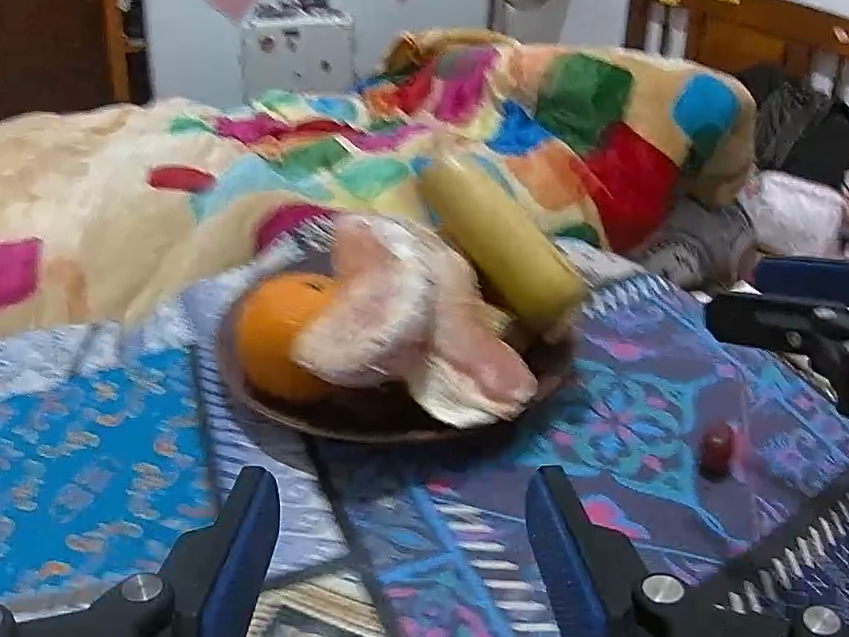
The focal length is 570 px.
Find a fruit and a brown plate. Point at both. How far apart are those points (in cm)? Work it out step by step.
Fruit: pixel (283, 305), depth ~ 24.2 cm
Brown plate: pixel (364, 417), depth ~ 24.1 cm
Gap in the image plane ~ 6.0 cm
Depth gap = 24.2 - 24.1 = 0.1 cm
Total distance = sqrt(gap in the image plane**2 + depth gap**2) = sqrt(6.0**2 + 0.1**2) = 6.0 cm
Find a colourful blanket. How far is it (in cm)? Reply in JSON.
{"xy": [27, 222], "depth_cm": 49.7}
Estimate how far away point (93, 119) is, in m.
0.794
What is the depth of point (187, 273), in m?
0.462
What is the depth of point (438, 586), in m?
0.191
